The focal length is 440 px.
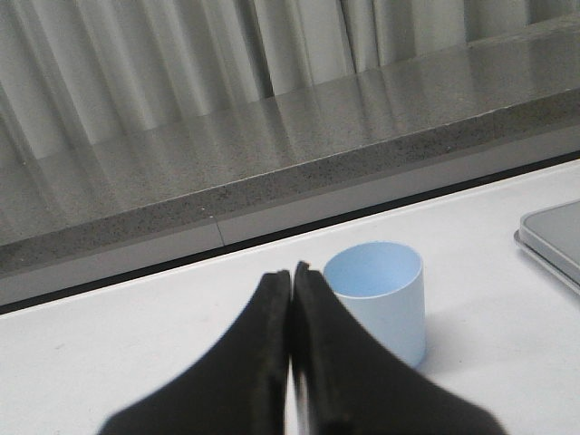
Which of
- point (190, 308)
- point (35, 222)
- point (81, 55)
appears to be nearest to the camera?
point (190, 308)

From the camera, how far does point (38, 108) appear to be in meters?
1.11

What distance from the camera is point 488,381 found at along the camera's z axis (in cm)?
31.7

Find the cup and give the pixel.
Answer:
(381,294)

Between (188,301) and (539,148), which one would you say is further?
(539,148)

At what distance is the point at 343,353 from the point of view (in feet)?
0.25

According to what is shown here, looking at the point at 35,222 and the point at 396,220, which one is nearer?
the point at 396,220

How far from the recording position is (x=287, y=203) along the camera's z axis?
23.01 inches

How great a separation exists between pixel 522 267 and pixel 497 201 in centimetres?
14.1

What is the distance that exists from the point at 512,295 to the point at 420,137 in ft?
0.77

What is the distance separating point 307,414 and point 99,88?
46.97 inches

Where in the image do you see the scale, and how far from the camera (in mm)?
(553, 239), 383 mm

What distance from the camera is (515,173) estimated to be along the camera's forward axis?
60.6 cm

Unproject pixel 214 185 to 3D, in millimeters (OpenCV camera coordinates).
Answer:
(-98, -15, 569)

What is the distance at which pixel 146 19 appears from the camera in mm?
1096

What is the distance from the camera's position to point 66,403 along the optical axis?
0.41 metres

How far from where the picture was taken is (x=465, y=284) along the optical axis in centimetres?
42.0

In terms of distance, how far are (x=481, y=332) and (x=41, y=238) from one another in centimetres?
51.7

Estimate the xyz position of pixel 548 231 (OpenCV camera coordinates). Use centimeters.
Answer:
(22.8, 3.0, 39.6)
